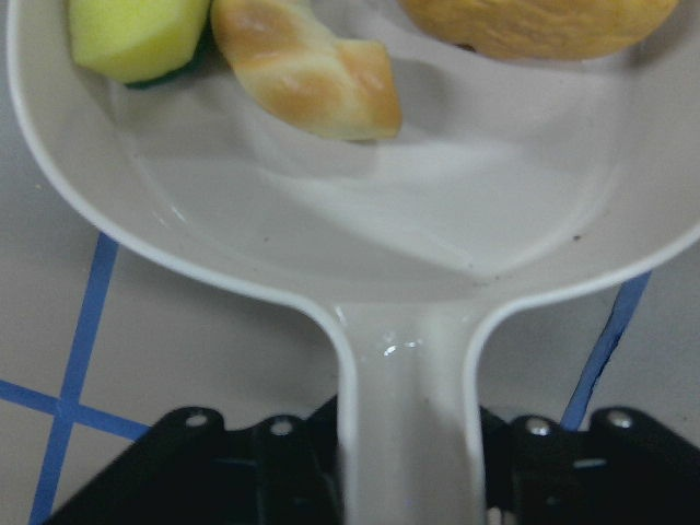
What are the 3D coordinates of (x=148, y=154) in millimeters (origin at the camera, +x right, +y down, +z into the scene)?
(-78, -40, 190)

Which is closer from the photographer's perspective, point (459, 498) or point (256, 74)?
point (459, 498)

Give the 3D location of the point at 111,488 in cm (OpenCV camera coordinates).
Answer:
(-4.1, 3.8, 8.4)

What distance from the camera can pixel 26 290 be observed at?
233 millimetres

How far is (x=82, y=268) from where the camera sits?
0.233m

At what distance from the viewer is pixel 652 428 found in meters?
0.097

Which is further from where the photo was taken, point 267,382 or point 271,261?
point 267,382

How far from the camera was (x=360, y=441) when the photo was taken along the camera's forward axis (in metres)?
0.112

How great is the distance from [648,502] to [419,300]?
68 mm

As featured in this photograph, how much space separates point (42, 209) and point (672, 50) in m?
0.266

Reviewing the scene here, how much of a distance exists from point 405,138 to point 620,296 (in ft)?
0.433

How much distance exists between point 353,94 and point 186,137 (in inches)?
2.71

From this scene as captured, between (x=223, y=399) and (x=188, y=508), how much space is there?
5.96 inches

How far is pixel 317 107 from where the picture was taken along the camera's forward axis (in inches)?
6.84

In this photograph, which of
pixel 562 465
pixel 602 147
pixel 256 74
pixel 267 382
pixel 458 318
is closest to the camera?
pixel 562 465

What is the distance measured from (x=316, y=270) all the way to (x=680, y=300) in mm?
179

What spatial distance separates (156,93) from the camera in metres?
0.192

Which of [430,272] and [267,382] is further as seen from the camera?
[267,382]

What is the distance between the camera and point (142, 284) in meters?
0.235

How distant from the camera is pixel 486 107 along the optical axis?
0.199 meters

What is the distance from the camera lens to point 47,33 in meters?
0.163

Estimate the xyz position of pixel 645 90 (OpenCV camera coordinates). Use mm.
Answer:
(108, -64, 188)

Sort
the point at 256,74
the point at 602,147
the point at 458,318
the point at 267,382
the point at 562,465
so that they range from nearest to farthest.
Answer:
the point at 562,465, the point at 458,318, the point at 256,74, the point at 602,147, the point at 267,382
